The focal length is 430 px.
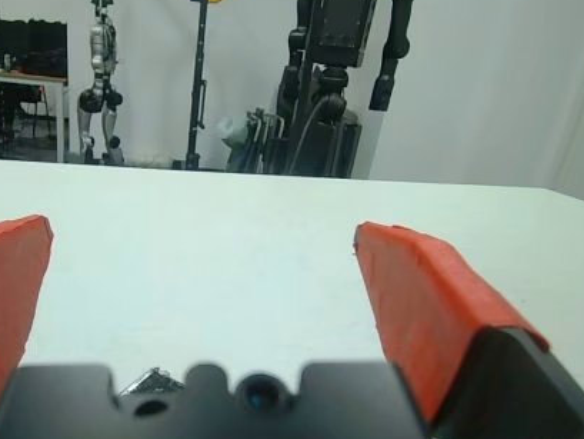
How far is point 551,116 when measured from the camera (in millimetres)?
3013

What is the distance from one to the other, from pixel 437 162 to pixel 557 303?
2707 millimetres

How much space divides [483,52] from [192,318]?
9.775ft

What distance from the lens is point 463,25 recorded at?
2.770 meters

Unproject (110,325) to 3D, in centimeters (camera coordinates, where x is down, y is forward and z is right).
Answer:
(6.2, 23.4, -10.6)

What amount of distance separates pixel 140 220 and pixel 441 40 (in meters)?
2.732

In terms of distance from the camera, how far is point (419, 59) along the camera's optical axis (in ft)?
9.143

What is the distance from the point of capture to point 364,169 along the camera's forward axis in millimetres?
2929

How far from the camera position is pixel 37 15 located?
3.473 m

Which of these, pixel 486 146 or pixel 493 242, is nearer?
pixel 493 242

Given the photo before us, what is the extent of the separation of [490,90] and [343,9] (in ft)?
4.720

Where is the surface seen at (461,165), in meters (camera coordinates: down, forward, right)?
(-0.325, 3.015, 1.040)

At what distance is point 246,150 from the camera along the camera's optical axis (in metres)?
2.798

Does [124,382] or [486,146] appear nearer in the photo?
[124,382]

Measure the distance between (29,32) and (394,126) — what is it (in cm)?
292.1

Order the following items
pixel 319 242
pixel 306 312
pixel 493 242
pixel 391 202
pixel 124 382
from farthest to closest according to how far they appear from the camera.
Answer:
pixel 391 202 → pixel 493 242 → pixel 319 242 → pixel 306 312 → pixel 124 382

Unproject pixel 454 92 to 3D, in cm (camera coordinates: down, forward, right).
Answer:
(-73.5, 287.5, 93.3)

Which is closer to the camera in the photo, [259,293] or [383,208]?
[259,293]

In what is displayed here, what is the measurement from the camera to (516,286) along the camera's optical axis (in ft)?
1.376

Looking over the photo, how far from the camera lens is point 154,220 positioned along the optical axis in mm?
434

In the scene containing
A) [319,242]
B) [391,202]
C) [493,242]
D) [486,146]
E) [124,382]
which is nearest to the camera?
[124,382]

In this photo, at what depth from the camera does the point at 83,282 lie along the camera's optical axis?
0.915 ft

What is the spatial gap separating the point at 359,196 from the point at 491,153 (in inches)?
102.02
